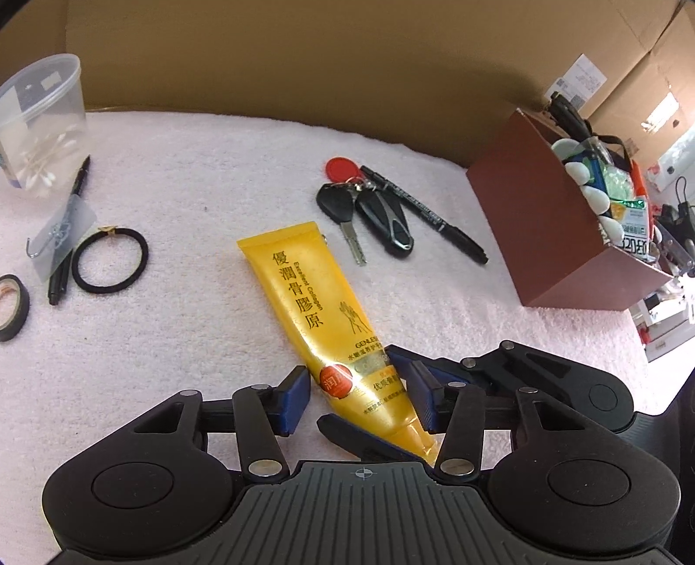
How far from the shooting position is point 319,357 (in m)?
0.147

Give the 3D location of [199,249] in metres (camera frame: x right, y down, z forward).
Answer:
(-0.094, -0.021, 0.191)

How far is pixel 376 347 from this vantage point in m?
0.158

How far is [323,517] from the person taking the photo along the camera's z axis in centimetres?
4.7

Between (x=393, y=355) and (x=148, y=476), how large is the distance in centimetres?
12.2

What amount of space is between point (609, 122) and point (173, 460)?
609mm

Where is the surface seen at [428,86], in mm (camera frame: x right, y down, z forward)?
(87, -216, 304)

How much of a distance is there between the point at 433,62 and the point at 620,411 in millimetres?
341

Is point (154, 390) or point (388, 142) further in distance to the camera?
point (388, 142)

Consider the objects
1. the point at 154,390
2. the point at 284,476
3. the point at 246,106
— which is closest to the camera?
the point at 284,476

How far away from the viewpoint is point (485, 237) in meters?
0.301

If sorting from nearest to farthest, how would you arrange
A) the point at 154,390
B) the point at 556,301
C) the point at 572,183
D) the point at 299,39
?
the point at 154,390 → the point at 572,183 → the point at 299,39 → the point at 556,301

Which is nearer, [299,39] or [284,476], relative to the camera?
[284,476]

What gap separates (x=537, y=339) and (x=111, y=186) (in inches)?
14.69

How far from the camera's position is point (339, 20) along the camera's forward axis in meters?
0.228

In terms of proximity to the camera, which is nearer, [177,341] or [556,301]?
[177,341]

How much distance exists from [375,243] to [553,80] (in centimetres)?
32.8

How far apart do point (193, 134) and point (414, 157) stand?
0.224 m

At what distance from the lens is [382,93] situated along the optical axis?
0.310m

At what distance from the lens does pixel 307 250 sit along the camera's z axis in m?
0.186

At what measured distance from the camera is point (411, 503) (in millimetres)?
50

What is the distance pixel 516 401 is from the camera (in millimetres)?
85

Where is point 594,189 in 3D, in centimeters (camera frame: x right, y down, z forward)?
(18.8, -7.4, 19.0)
